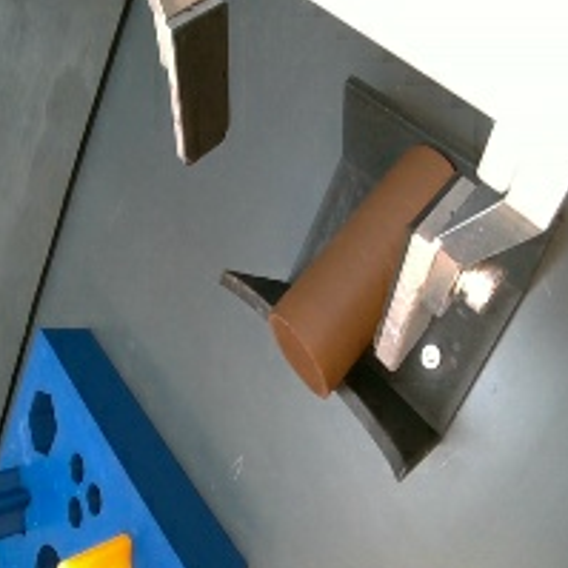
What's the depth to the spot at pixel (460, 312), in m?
0.245 meters.
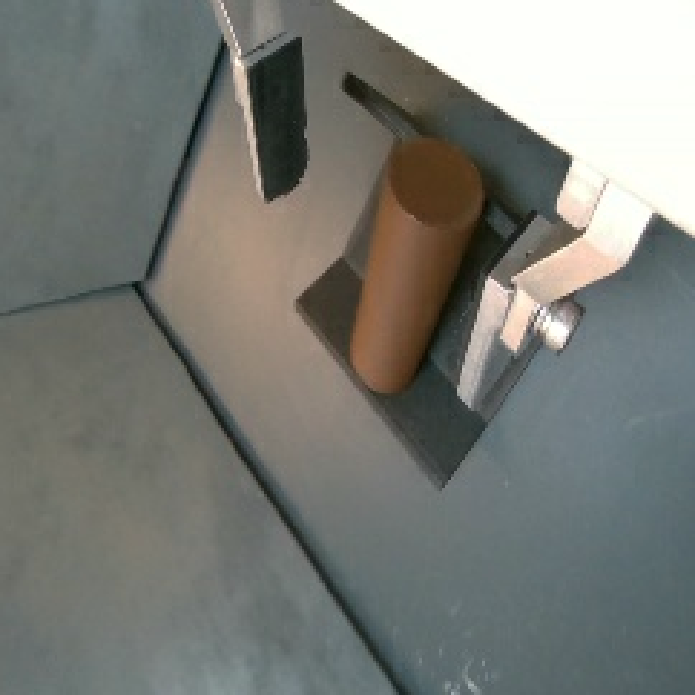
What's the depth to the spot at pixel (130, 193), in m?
0.365 meters.
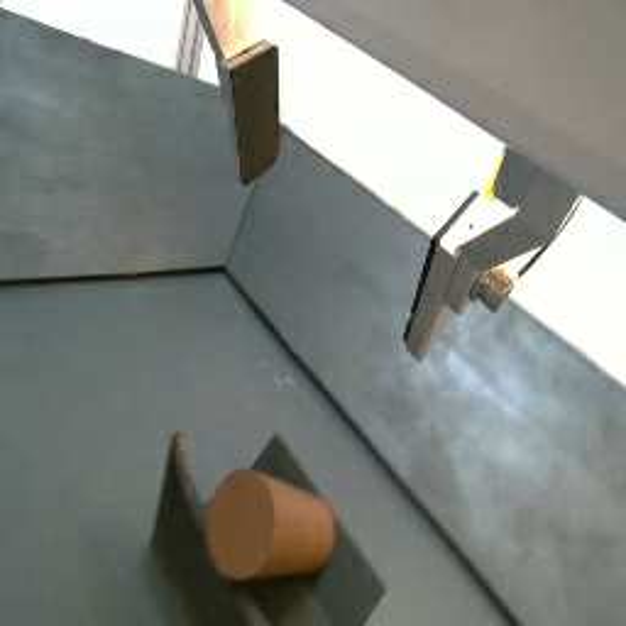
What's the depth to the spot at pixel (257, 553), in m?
0.187 meters.
